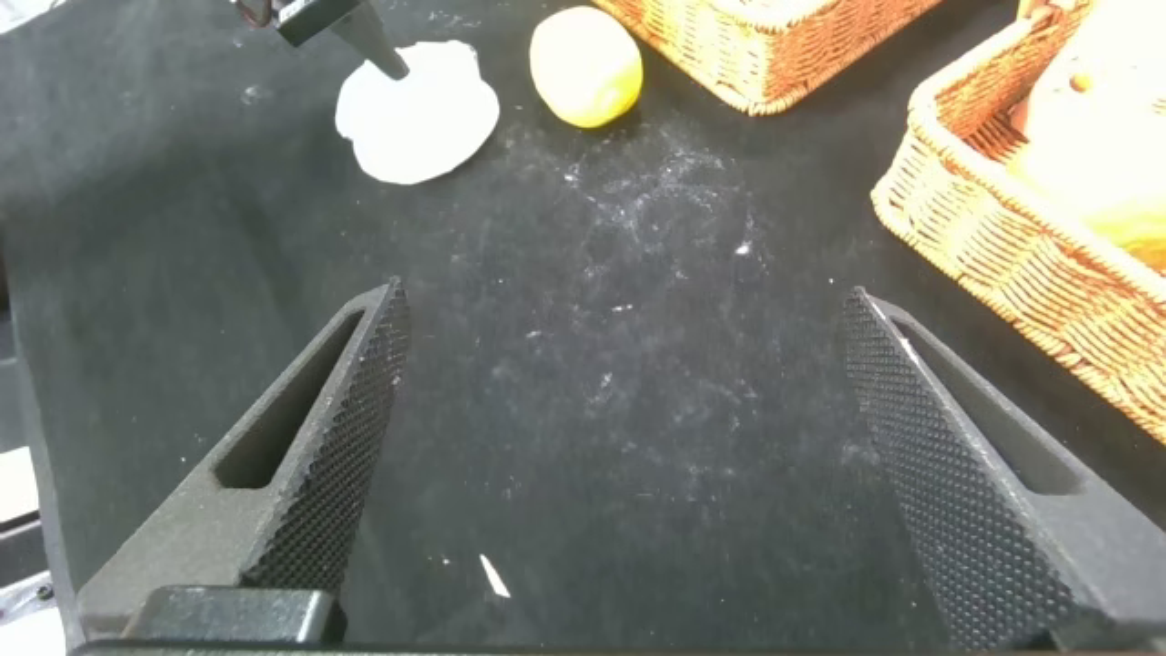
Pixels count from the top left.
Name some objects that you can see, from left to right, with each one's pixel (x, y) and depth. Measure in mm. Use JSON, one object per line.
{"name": "white round object", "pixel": [421, 126], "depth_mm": 393}
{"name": "yellow lemon", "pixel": [585, 66], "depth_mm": 350}
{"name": "wicker basket", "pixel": [760, 57], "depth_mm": 337}
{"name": "wicker basket", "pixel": [948, 192], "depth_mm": 275}

